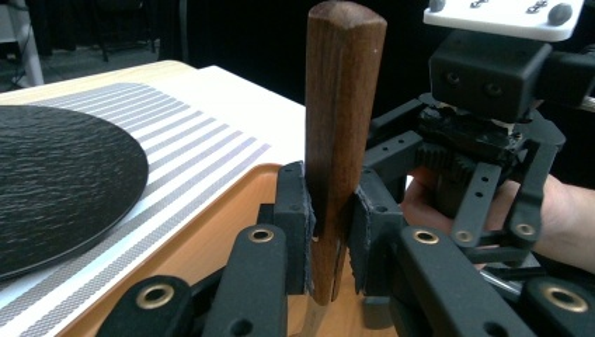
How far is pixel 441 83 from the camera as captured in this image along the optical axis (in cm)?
16.0

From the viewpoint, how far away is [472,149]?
150 millimetres

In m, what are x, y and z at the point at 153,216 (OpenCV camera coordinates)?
(-0.127, 0.044, 0.271)

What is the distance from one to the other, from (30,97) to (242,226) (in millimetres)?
339

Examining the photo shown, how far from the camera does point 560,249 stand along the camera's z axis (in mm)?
242

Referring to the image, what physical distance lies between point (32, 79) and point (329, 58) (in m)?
1.901

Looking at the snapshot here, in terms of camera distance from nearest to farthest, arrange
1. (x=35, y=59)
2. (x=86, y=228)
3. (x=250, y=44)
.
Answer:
(x=86, y=228) → (x=250, y=44) → (x=35, y=59)

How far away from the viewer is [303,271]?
81 mm

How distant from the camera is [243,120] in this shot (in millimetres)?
454

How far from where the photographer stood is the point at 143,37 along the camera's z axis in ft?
7.764

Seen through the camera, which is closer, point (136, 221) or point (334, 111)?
point (334, 111)

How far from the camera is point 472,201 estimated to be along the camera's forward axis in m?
0.125

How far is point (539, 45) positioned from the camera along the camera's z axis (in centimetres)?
13.3

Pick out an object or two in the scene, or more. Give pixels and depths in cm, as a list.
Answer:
- dark brown handle [343,132]: 7.8 cm

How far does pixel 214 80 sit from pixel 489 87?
0.478 m

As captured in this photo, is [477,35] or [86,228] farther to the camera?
[86,228]

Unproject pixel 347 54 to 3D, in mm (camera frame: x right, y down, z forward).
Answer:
(12, -26, 69)

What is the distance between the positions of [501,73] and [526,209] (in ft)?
0.197
